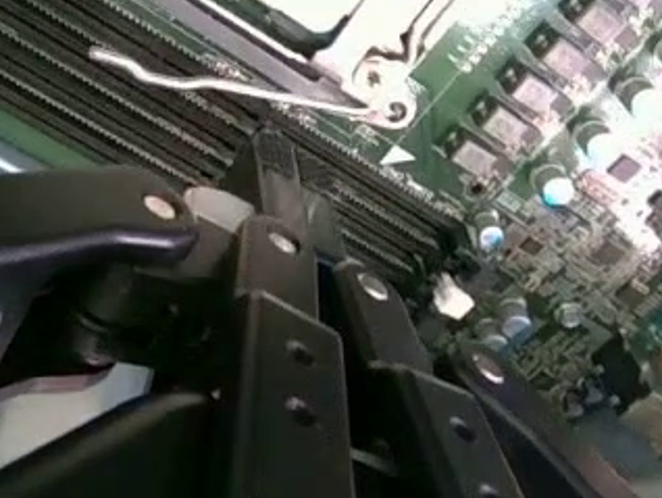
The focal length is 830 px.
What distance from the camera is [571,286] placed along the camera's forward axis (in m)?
0.244

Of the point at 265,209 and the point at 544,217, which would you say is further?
the point at 544,217

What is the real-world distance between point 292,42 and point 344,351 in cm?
10.2

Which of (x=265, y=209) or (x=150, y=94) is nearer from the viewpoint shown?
(x=265, y=209)

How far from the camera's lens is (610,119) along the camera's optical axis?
0.695 ft

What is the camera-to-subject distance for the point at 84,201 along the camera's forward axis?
0.333 ft

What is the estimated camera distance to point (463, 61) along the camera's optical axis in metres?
0.202

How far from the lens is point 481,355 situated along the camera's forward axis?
12.6cm

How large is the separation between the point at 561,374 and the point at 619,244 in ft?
0.156

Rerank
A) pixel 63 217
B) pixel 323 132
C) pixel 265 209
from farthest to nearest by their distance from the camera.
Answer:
pixel 323 132, pixel 265 209, pixel 63 217

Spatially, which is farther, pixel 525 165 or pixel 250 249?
pixel 525 165

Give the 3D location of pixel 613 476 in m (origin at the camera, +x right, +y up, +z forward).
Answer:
(0.035, -0.028, 0.109)

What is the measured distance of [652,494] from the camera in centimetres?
21.5

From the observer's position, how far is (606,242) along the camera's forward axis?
23.6 cm

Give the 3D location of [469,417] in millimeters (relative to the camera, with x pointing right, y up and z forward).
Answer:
(16, -20, 99)

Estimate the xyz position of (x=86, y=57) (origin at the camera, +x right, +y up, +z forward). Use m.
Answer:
(-0.058, 0.046, 0.190)

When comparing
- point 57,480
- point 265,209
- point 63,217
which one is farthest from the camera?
point 265,209

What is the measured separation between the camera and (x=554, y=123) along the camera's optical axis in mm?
213

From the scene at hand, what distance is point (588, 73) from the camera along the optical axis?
205 millimetres

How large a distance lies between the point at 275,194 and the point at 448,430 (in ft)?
0.183

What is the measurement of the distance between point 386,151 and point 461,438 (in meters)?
0.130

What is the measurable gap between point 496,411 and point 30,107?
139 millimetres

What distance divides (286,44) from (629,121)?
0.283 ft
